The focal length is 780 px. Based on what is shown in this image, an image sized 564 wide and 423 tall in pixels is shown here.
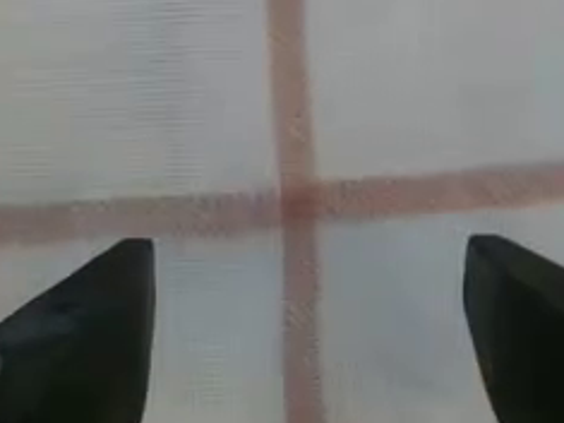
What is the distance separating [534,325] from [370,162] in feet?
0.181

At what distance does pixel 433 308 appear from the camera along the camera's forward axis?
141 millimetres

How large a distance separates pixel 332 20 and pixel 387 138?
0.023 meters

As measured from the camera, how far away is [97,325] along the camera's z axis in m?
0.077

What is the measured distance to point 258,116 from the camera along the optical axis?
0.447 feet

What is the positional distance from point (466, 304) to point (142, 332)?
0.044 m

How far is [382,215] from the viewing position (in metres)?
0.139

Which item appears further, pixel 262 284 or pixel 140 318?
pixel 262 284

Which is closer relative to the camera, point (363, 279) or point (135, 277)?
point (135, 277)

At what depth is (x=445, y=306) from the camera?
141 mm

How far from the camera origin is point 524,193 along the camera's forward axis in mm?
141

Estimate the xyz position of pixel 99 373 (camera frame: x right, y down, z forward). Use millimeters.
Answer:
(-18, 16, 78)

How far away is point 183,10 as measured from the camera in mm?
134

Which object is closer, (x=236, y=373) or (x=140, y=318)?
(x=140, y=318)

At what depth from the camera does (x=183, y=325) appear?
0.453 feet

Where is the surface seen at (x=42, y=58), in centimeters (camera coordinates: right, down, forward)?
(-4.2, -2.7, 13.3)

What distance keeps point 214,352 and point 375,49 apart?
6.0 centimetres

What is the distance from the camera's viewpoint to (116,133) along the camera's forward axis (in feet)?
0.442

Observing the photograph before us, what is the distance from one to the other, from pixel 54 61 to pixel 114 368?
0.069 m

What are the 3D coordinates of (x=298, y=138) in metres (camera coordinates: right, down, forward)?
(0.003, -0.013, 0.137)

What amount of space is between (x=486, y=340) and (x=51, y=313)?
5.4cm
